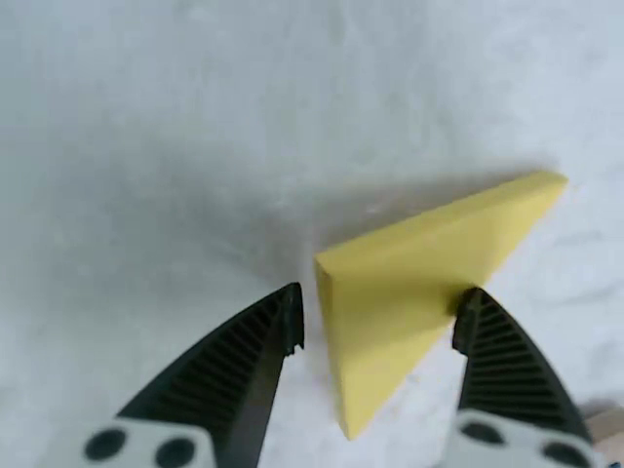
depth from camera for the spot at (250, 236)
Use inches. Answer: About 5.0 inches.
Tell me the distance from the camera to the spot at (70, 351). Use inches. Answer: About 5.4 inches.
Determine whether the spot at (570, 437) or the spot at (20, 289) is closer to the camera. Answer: The spot at (570, 437).
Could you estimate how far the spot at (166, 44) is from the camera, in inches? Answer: About 4.5 inches.
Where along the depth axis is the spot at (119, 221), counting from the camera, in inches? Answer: About 5.0 inches.
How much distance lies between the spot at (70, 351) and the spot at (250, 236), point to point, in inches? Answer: About 2.7 inches.
